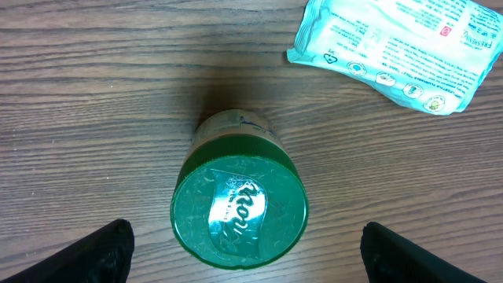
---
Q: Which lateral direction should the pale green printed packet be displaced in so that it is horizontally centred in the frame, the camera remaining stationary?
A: Left.
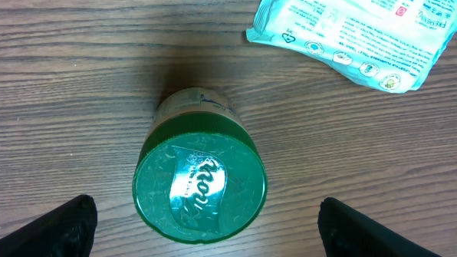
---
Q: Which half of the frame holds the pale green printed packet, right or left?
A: Right.
